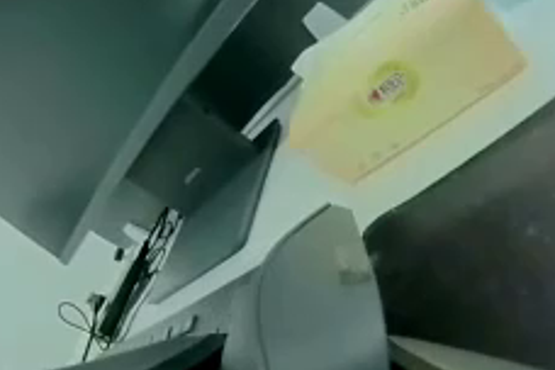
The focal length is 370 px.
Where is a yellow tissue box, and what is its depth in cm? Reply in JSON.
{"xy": [427, 49], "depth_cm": 15.7}
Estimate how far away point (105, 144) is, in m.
0.326
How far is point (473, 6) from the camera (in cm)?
14.1
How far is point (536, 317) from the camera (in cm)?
9.0
